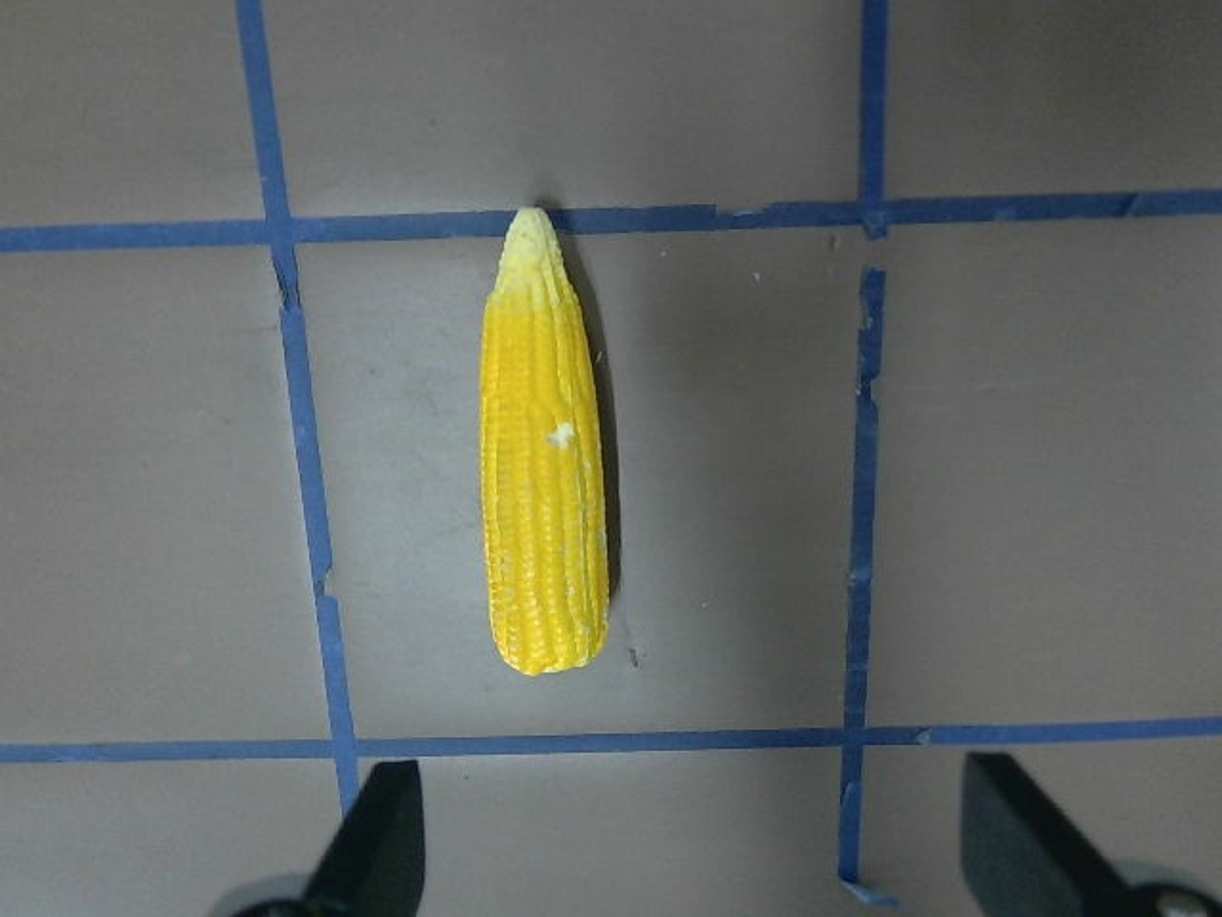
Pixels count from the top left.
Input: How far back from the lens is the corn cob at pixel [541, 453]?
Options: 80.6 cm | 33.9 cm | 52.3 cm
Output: 33.9 cm
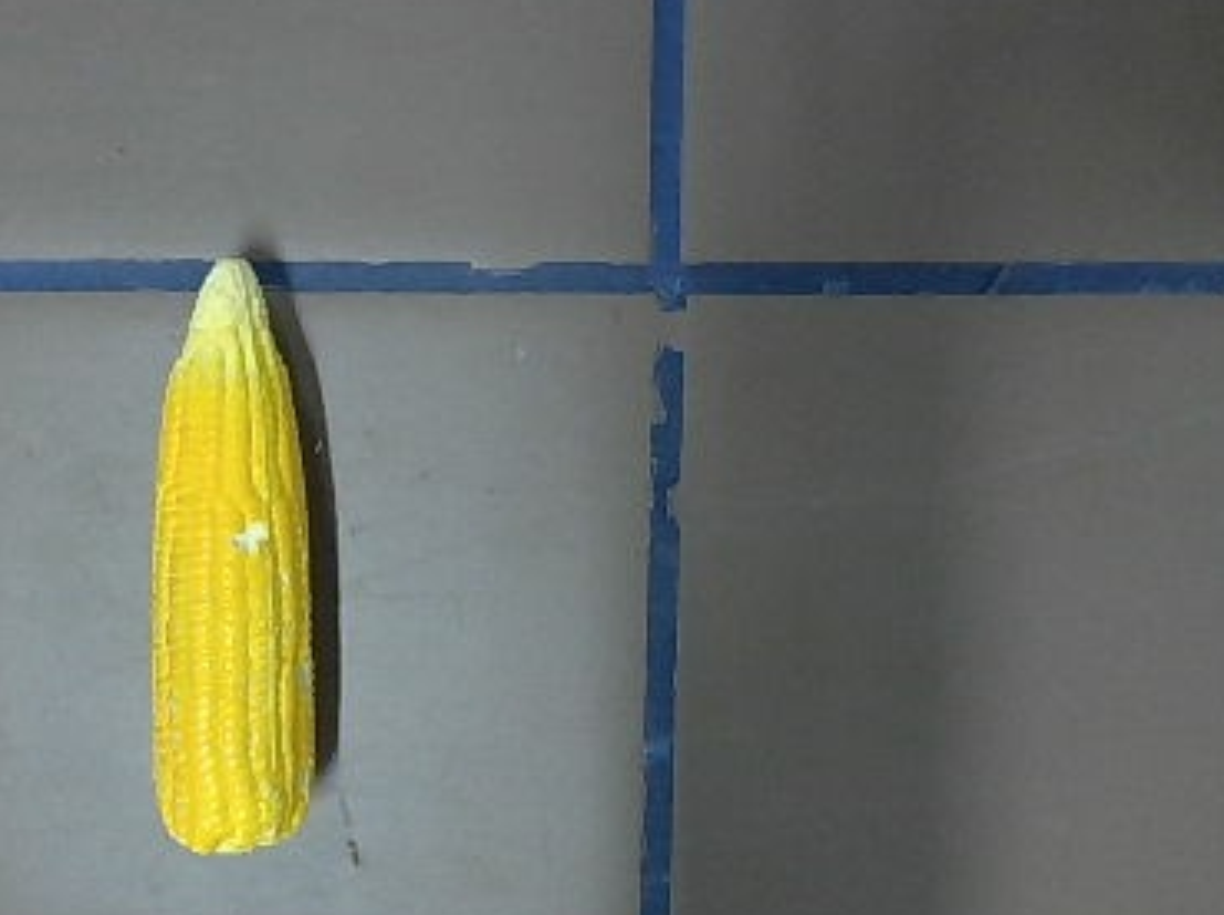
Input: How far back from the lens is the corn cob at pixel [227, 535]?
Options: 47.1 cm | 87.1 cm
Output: 47.1 cm
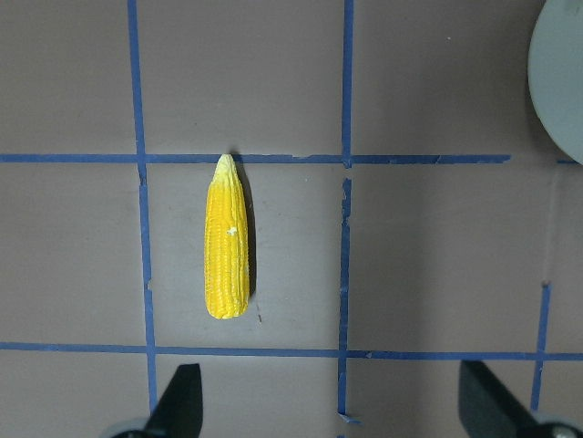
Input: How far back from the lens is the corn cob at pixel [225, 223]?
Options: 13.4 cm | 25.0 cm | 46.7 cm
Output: 46.7 cm
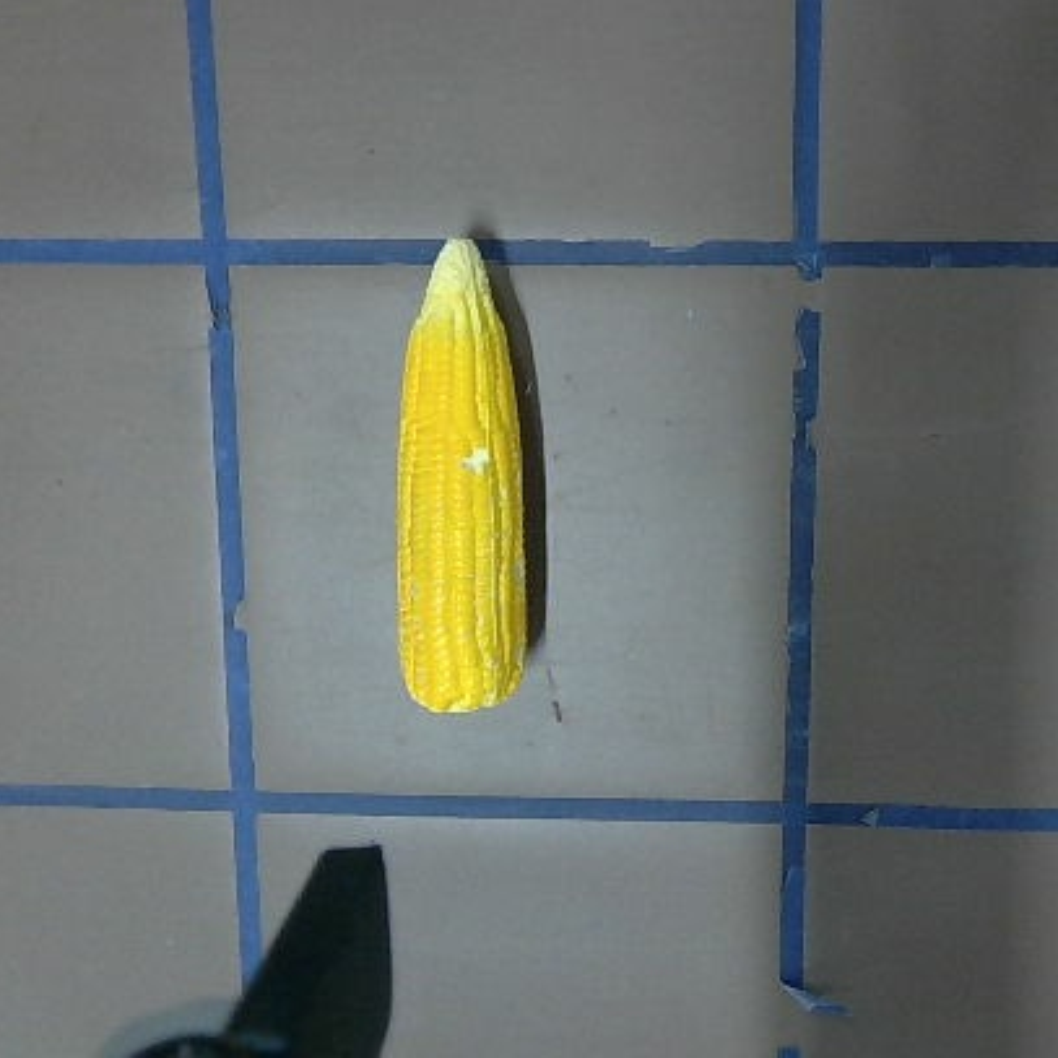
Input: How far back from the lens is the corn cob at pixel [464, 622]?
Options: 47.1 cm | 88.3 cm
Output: 47.1 cm
